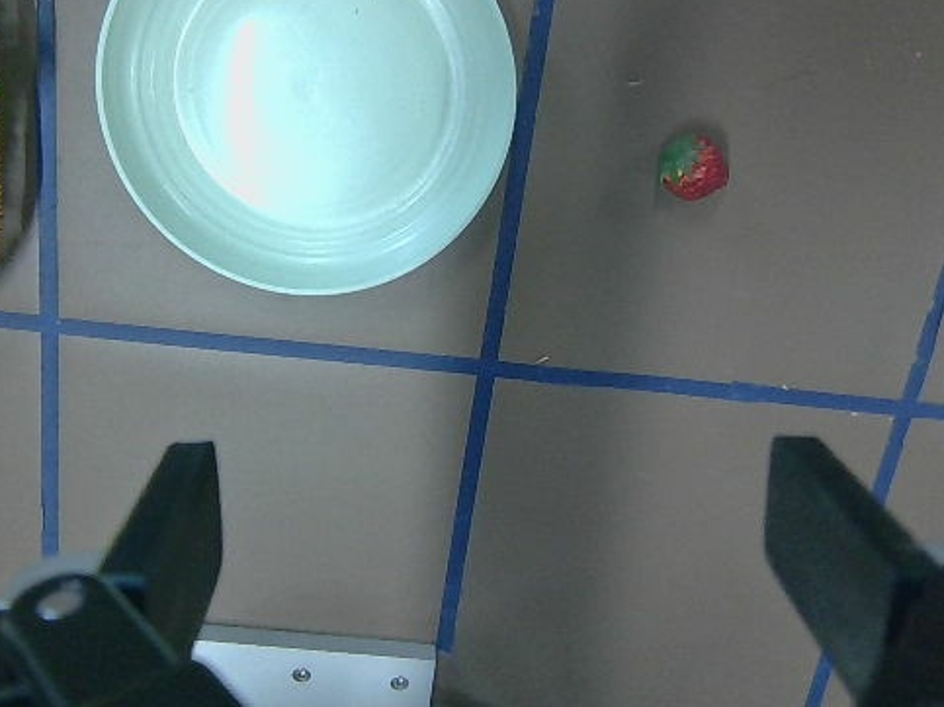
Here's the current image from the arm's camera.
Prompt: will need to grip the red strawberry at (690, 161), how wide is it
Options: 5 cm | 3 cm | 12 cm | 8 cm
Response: 3 cm

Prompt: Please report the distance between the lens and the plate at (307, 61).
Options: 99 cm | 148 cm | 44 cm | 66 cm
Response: 44 cm

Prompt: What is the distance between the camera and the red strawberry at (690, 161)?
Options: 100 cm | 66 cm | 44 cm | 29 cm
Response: 44 cm

